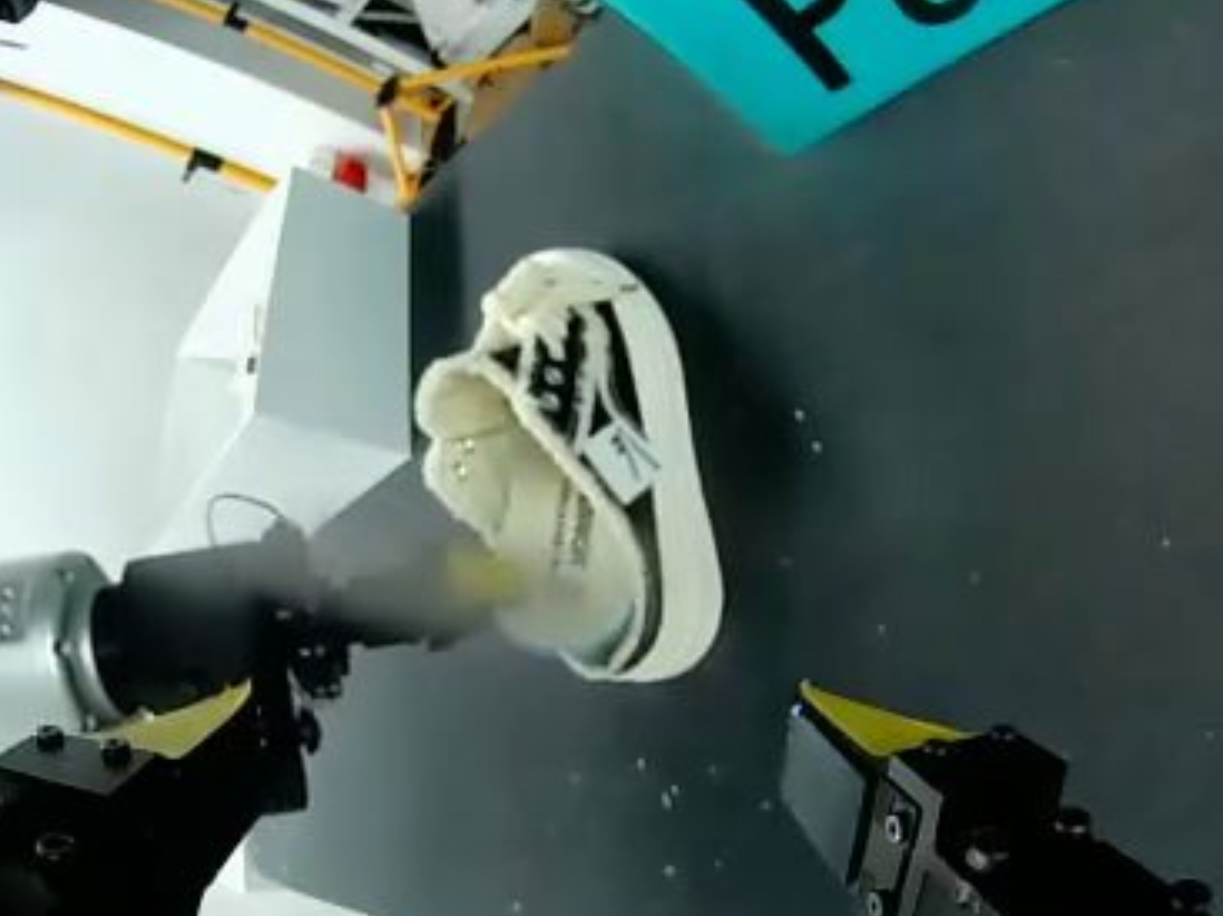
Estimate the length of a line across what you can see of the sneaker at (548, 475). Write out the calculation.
Real span ~ 13.0 cm
Opposite edges: (435, 497), (694, 448)
Span in the image = sqrt((694 - 435)**2 + (497 - 448)**2) = 264 px
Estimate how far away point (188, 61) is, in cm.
178.1
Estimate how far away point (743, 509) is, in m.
0.322
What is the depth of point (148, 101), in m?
1.854
